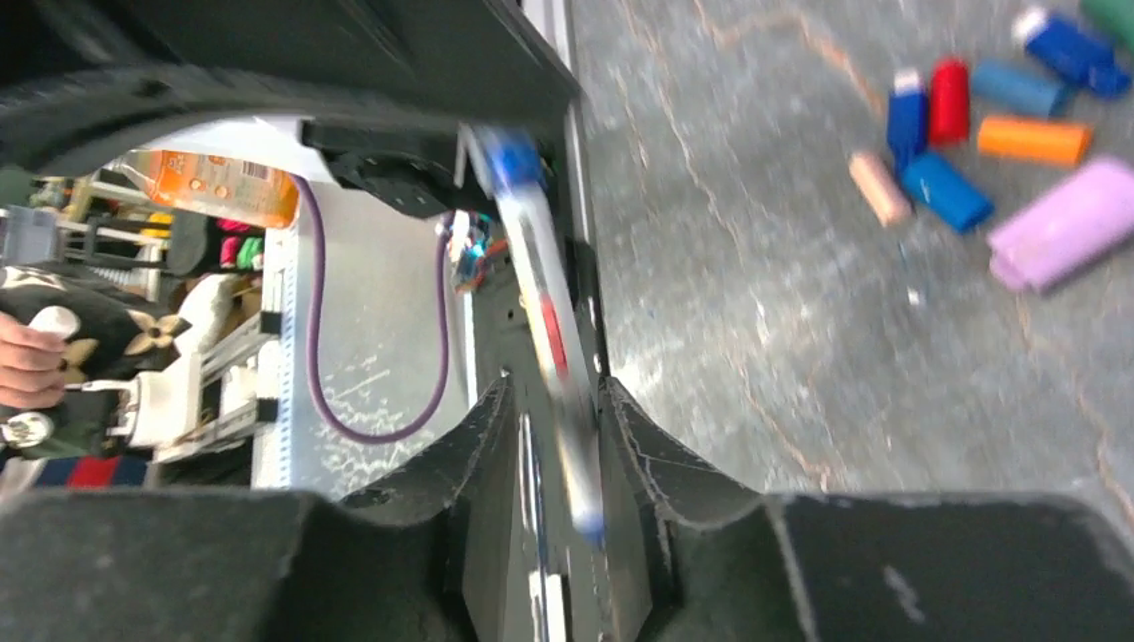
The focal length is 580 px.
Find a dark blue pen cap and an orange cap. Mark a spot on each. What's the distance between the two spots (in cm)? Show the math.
Dark blue pen cap: pixel (935, 183), depth ≈ 21.7 cm
Orange cap: pixel (1041, 141), depth ≈ 20.0 cm
Gap across the image ≈ 2.8 cm
Depth gap = 21.7 − 20.0 = 1.7 cm
Total distance = √(gap across the image² + depth gap²) = √(2.8² + 1.7²) = 3.3 cm
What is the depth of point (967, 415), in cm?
21.1
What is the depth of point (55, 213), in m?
2.909
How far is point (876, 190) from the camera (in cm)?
23.5
